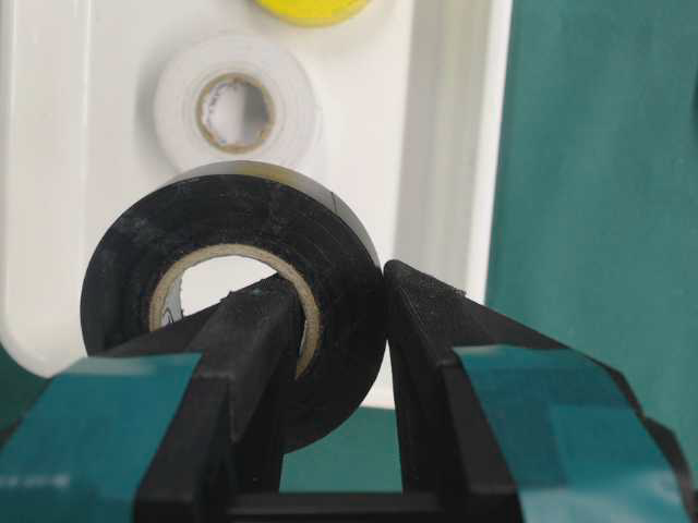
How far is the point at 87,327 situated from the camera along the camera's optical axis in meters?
0.14

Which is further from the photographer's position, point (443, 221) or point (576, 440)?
point (443, 221)

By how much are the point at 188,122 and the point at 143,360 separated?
0.25m

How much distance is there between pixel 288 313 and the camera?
0.437 ft

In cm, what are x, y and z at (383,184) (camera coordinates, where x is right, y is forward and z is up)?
(2.3, 34.6, 3.5)

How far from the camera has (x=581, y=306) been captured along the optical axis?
1.145 ft

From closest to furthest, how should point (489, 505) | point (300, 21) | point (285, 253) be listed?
point (489, 505)
point (285, 253)
point (300, 21)

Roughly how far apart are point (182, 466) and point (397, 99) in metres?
0.29

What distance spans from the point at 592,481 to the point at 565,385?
18 millimetres

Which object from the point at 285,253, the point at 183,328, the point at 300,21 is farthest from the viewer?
the point at 300,21

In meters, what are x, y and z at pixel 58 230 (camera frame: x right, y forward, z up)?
(-0.140, 0.346, 0.013)

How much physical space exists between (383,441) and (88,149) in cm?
21.3

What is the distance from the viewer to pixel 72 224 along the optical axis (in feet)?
1.16

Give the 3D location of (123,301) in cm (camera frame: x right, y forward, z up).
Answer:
(-4.4, 14.3, -0.9)

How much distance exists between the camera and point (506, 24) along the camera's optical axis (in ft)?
0.97

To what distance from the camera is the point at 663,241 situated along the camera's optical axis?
0.34m

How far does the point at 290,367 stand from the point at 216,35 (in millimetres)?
223

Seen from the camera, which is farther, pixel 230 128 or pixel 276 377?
pixel 230 128

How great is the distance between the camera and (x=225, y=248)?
0.463ft

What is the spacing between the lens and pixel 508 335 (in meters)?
0.11

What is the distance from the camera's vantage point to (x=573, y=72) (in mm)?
336

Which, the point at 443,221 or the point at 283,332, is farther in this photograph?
the point at 443,221

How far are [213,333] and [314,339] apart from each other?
4.3 cm
